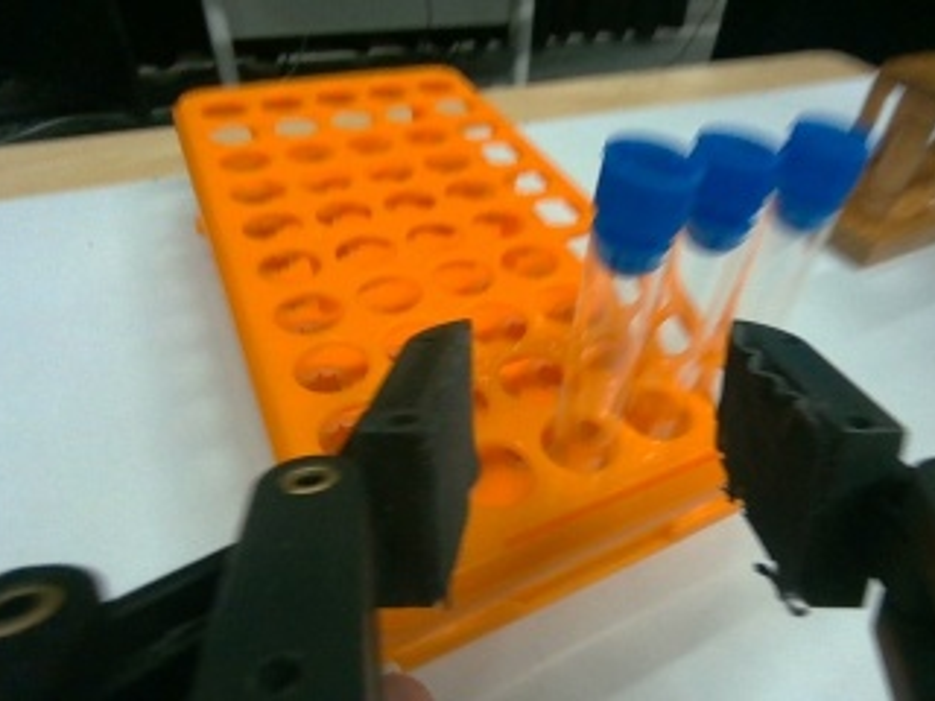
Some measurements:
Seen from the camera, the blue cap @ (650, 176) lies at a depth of 0.10 metres.
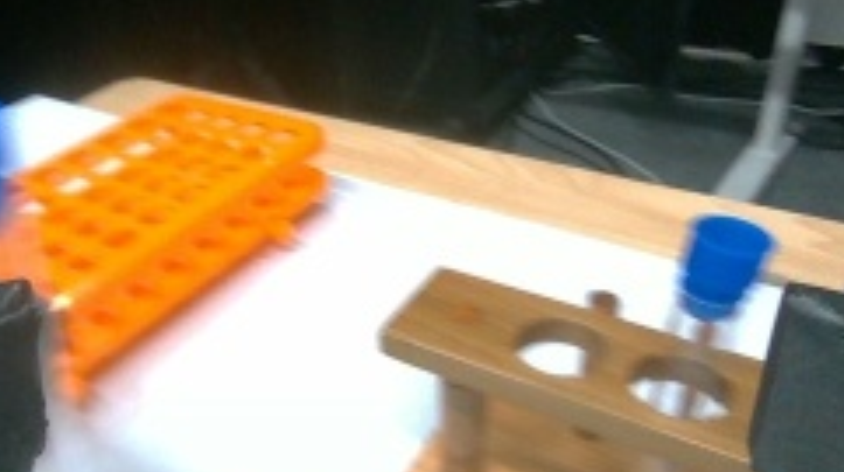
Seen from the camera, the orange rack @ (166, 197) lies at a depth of 0.37 metres.
